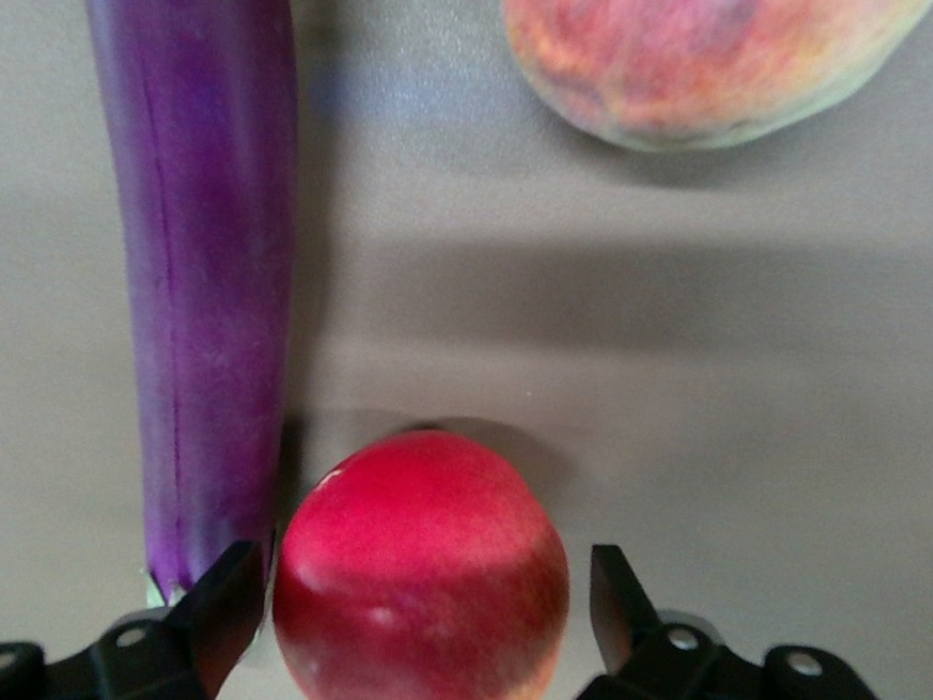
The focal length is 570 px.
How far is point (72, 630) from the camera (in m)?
0.222
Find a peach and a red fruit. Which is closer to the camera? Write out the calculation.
Peach: pixel (646, 73), depth ~ 8.9 cm
Red fruit: pixel (423, 584), depth ~ 12.2 cm
Depths: 8.9 < 12.2
Closer: peach
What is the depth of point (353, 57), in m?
0.143
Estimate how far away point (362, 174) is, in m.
0.153
